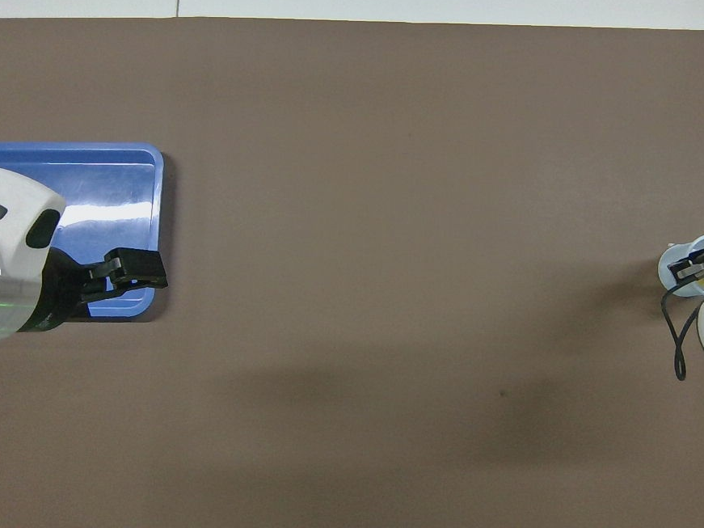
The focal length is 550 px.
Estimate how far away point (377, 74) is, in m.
0.925
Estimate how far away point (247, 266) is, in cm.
86.8
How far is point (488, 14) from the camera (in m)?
0.936
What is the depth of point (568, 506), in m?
0.825
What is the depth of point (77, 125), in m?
0.896
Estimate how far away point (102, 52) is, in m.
0.925
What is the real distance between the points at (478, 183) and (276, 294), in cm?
36.6
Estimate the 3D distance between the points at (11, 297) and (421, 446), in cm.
59.6
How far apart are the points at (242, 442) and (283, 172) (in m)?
0.421
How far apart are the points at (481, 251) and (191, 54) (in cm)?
58.0
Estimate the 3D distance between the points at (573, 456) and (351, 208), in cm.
51.4
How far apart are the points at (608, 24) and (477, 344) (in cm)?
58.1
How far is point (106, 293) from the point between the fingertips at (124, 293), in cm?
8.3
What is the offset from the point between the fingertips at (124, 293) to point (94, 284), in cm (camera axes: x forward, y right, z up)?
-10.1, 2.6, 1.9
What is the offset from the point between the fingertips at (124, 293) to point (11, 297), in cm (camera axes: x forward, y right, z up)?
-19.8, 2.0, 1.8
